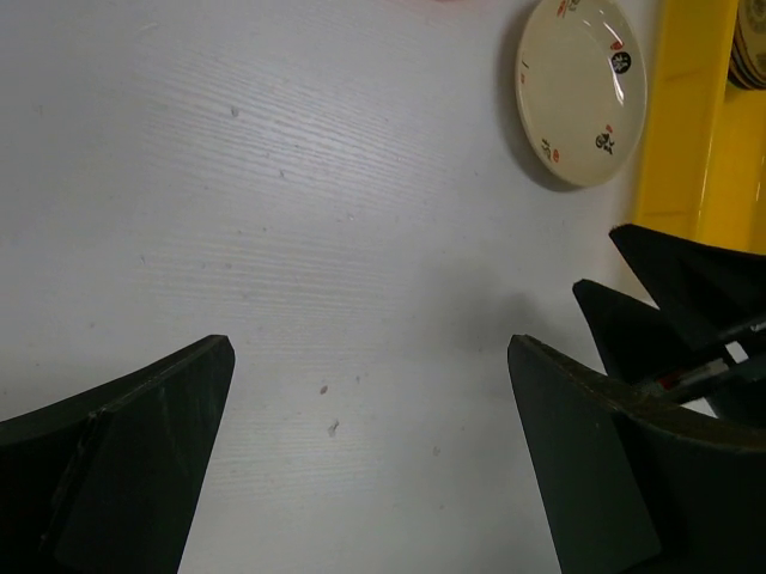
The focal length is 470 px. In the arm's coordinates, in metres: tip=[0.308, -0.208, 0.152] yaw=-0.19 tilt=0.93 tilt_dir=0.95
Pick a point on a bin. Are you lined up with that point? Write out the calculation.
Bin: pixel (700, 133)
Going straight down, the gripper lands at: (256, 305)
Offset right in the image: about 0.356 m
Offset up in the image: about 0.130 m
Image right, in the arm's axes = (cos(yaw), sin(yaw)) = (cos(-0.19), sin(-0.19)) = (0.982, -0.189)
Image up, in the arm's axes = (-sin(yaw), cos(yaw)) = (0.189, 0.982)
Move = offset right * image right + offset up * image up = 0.356 * (0.982, -0.189) + 0.130 * (0.189, 0.982) = (0.374, 0.060) m
Goal = tip + move = (0.308, -0.208) + (0.374, 0.060) = (0.682, -0.148) m
Length of the move = sqrt(0.374^2 + 0.060^2) = 0.379 m
Lined up (within 0.02 m)? 0.379 >= 0.02, so no
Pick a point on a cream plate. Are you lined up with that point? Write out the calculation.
Cream plate: pixel (583, 90)
Going straight down, the gripper lands at: (256, 305)
Offset right in the image: about 0.268 m
Offset up in the image: about 0.165 m
Image right, in the arm's axes = (cos(yaw), sin(yaw)) = (cos(-0.19), sin(-0.19)) = (0.982, -0.189)
Image up, in the arm's axes = (-sin(yaw), cos(yaw)) = (0.189, 0.982)
Move = offset right * image right + offset up * image up = 0.268 * (0.982, -0.189) + 0.165 * (0.189, 0.982) = (0.294, 0.111) m
Goal = tip + move = (0.308, -0.208) + (0.294, 0.111) = (0.602, -0.097) m
Length of the move = sqrt(0.294^2 + 0.111^2) = 0.314 m
Lined up (within 0.02 m)? 0.314 >= 0.02, so no
